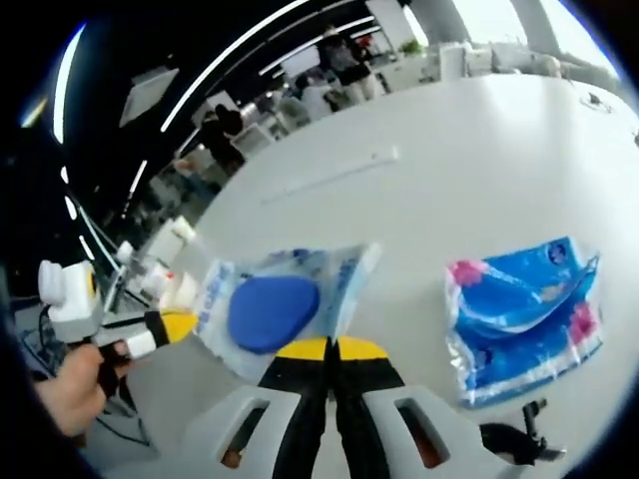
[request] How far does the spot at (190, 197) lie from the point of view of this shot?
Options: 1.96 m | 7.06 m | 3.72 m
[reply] 3.72 m
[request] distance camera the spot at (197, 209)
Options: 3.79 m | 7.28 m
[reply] 3.79 m
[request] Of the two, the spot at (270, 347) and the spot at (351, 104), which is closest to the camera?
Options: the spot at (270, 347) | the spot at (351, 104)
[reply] the spot at (270, 347)
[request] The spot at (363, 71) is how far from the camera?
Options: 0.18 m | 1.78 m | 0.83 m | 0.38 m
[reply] 1.78 m
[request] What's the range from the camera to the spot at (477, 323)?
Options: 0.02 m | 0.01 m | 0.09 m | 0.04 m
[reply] 0.09 m
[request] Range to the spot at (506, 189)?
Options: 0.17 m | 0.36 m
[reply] 0.17 m
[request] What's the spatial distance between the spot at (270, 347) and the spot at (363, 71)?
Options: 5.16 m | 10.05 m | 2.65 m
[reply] 2.65 m
